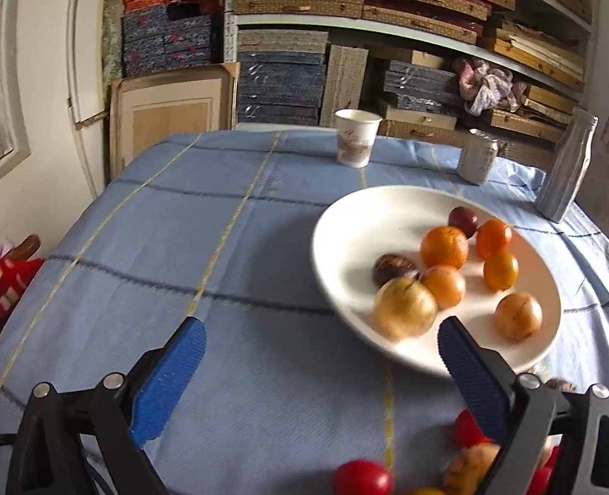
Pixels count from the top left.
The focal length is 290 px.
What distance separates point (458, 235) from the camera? 248 mm
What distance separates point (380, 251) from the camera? 287 mm
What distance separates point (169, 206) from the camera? 342 mm
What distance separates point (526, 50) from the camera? 823 mm
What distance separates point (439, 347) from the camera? 103 mm
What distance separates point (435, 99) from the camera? 1119 mm
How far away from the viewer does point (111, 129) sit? 1108 mm
